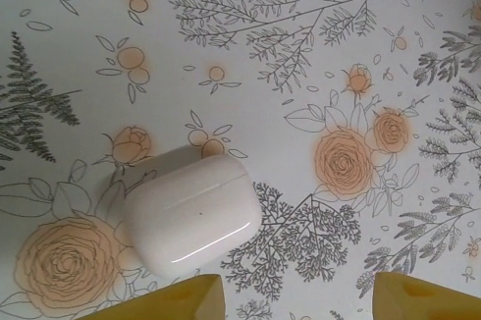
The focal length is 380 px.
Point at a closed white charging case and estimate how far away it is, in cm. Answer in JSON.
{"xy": [192, 214], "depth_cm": 16.7}
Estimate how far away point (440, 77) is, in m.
0.271
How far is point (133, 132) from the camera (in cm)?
18.4
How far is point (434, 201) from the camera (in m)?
0.248
